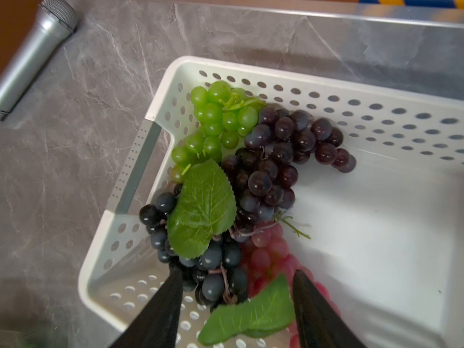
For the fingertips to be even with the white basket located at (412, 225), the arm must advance 8.1 cm.
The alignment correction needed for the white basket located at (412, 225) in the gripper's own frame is 16.3 cm right and 3.7 cm down.
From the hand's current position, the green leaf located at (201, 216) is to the left.
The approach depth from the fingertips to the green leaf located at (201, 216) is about 6.8 cm.
